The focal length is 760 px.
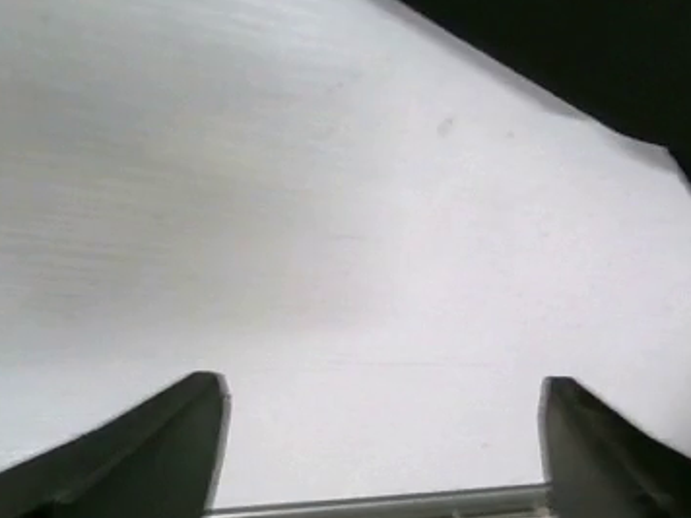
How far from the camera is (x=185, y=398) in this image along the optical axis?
0.132 metres

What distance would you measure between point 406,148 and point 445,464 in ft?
0.633

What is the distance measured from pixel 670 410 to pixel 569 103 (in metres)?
0.237

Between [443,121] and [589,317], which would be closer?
[443,121]

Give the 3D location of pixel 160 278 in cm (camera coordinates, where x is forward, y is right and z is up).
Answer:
(26.0, -6.2, -0.7)

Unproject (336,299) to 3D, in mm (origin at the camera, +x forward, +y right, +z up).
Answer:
(291, -3, -16)

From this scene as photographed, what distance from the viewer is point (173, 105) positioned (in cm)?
22.6

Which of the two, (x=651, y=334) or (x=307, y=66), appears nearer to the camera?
(x=307, y=66)

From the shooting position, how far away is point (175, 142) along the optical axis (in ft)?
0.763

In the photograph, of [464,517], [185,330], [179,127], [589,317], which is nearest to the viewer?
[179,127]

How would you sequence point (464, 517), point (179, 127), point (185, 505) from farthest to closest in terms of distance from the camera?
point (464, 517)
point (179, 127)
point (185, 505)

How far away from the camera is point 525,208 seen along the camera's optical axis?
0.955 feet

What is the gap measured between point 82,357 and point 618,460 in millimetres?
217

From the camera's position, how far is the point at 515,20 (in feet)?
0.773

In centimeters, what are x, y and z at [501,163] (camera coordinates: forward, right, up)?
(27.4, 5.7, 3.4)

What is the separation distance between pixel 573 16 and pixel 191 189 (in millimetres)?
131

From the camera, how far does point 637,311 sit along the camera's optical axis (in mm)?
354

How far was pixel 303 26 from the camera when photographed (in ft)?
0.730

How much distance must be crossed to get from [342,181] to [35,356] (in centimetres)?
11.9

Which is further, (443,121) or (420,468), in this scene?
(420,468)

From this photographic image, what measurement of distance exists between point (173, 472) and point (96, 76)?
0.128 meters

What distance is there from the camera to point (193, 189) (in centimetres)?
24.3

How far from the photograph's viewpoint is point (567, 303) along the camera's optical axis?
0.334 m
